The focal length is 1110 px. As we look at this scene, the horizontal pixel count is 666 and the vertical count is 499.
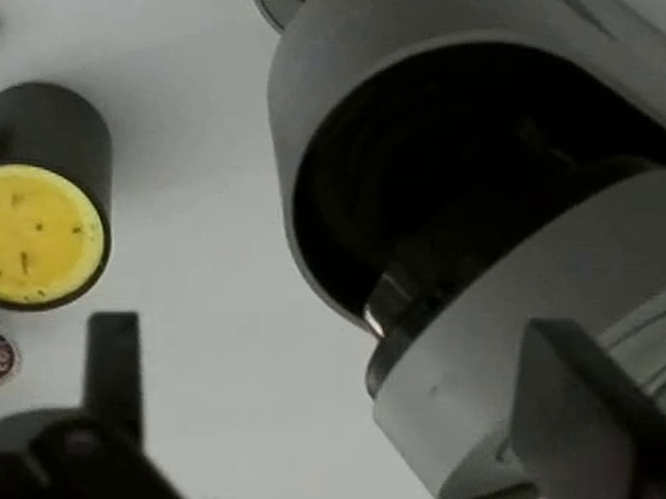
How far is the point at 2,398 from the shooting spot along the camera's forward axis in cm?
72.2

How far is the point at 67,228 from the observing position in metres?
0.553

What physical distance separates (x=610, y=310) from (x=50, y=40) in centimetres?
42.1

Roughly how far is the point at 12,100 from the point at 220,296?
0.188 meters

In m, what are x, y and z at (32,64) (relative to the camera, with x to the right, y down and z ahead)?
(-0.167, -0.104, 0.605)

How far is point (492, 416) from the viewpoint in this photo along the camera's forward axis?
10.53 inches

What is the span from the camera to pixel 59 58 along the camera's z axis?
605 mm

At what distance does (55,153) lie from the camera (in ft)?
1.800

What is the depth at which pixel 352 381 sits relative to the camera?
0.751 meters

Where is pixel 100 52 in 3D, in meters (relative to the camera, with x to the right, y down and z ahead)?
(-0.129, -0.110, 0.607)

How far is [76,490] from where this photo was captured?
4.41 inches

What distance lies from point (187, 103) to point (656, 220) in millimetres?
397

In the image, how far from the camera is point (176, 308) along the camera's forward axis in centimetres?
70.3

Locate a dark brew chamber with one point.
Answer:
[430, 143]

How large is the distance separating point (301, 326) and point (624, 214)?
18.07 inches
